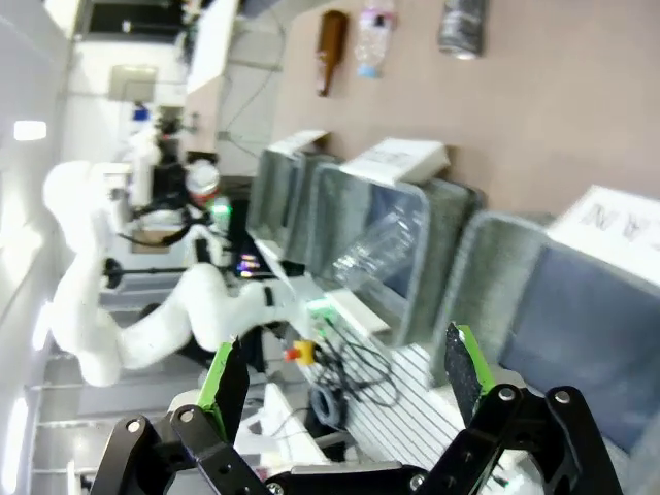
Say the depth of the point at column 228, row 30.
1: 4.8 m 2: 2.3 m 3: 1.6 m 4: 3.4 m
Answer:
3: 1.6 m
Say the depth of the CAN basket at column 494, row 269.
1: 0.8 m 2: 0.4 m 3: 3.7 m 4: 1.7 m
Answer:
2: 0.4 m
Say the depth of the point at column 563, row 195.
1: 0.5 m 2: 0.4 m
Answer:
2: 0.4 m
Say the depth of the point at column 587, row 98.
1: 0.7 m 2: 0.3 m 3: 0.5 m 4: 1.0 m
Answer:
2: 0.3 m
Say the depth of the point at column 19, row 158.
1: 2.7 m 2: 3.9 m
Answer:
1: 2.7 m
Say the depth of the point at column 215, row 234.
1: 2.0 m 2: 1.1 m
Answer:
1: 2.0 m
